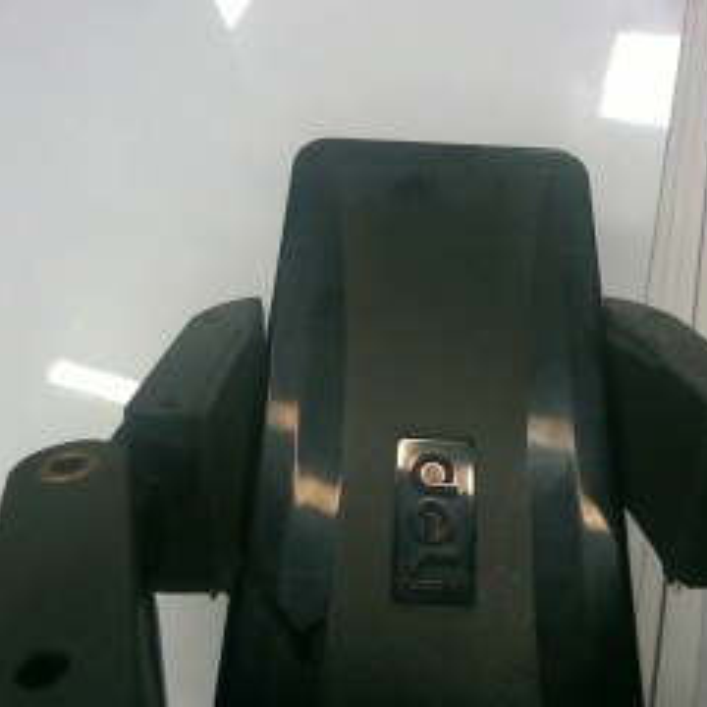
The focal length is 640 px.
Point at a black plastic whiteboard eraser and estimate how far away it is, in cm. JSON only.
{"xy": [428, 443], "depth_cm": 8.1}
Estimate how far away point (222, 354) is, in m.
0.081
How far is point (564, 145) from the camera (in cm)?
17.0
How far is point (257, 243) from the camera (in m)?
0.163
